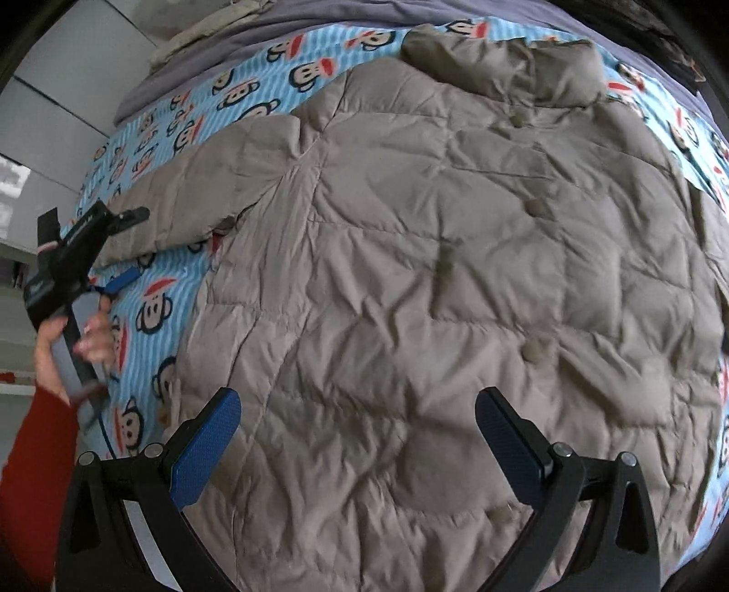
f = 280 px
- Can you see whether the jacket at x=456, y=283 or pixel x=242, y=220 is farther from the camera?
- pixel x=242, y=220
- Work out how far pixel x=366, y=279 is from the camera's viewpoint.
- 20.1 centimetres
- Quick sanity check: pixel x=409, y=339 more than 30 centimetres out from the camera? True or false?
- false
